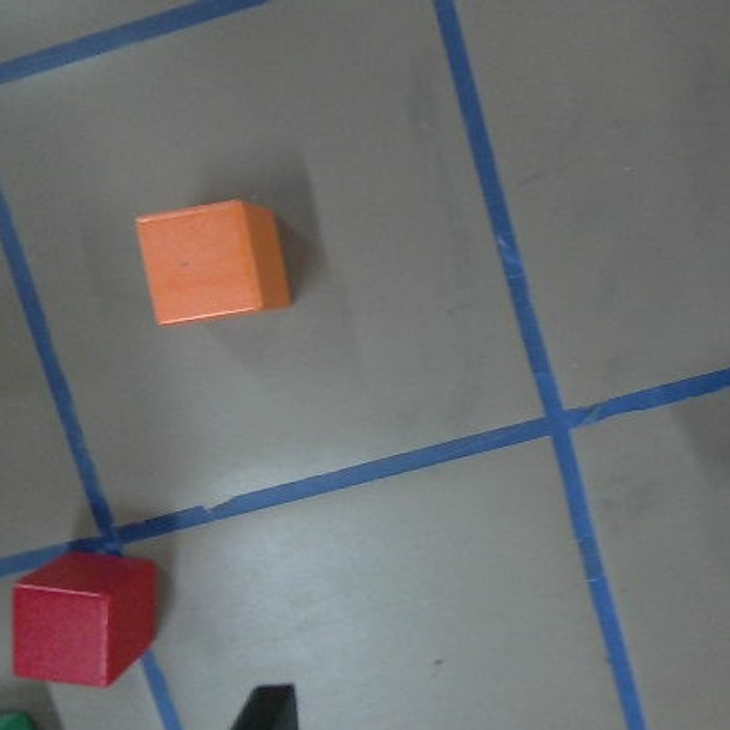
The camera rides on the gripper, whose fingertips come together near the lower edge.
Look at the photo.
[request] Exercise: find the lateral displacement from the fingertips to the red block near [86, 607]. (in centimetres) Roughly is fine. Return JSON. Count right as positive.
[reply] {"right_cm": -20}
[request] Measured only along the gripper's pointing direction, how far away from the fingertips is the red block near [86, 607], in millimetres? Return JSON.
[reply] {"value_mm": 212}
